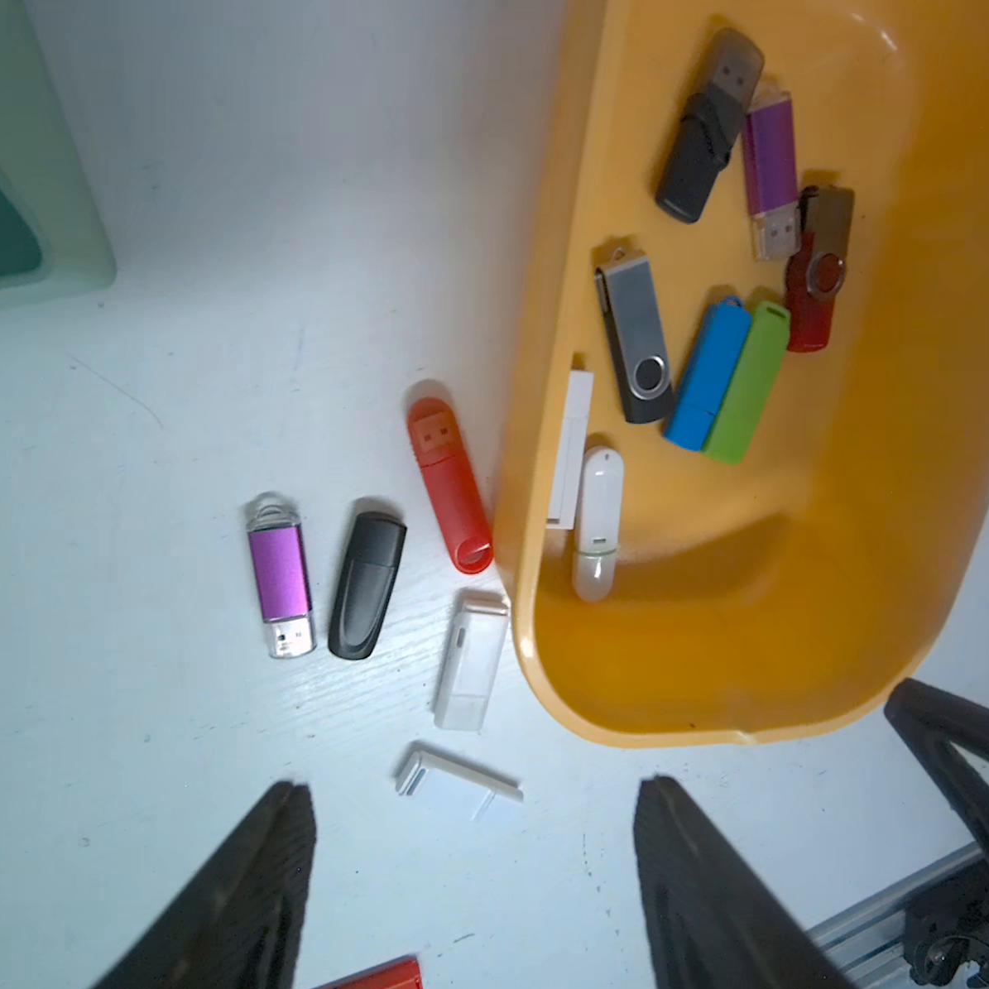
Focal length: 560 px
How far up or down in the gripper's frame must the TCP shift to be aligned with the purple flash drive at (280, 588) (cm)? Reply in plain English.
The TCP, moving up or down in the gripper's frame to center on the purple flash drive at (280, 588), needs to go 2.7 centimetres down.

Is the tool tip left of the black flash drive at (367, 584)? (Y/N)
N

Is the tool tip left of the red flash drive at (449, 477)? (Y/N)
N

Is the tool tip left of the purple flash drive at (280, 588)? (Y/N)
N

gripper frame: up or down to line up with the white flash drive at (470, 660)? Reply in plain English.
In the gripper's own frame, pointing straight at the white flash drive at (470, 660) requires the gripper to move down.

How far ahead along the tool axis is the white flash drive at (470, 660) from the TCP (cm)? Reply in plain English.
Along the gripper's pointing direction, the white flash drive at (470, 660) lies ahead of the fingertips by 10.6 centimetres.

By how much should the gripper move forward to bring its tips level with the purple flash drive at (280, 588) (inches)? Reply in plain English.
The forward distance from the fingertips along the approach axis to the purple flash drive at (280, 588) is 3.7 inches.

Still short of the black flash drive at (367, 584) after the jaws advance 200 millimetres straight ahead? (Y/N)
N

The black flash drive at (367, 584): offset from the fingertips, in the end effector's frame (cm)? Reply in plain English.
Measured from the fingertips in gripper coordinates, the black flash drive at (367, 584) lies 4.1 centimetres left, 3.0 centimetres down and 10.1 centimetres forward.

